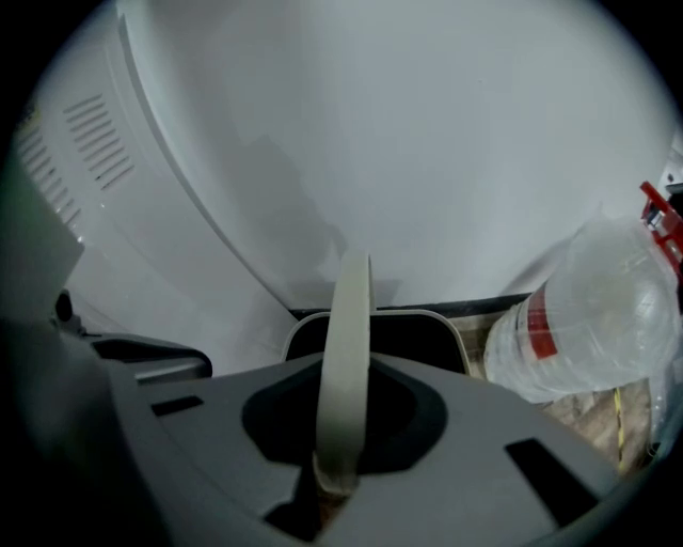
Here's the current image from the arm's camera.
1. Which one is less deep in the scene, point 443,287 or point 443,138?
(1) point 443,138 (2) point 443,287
1
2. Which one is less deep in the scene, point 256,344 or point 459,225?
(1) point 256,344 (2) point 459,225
2
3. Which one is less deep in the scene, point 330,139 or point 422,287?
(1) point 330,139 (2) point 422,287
1
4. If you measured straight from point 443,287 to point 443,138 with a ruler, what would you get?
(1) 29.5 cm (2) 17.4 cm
1
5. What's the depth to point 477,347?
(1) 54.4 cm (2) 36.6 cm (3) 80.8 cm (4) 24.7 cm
2
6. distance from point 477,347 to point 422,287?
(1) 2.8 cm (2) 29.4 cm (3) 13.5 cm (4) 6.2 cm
2
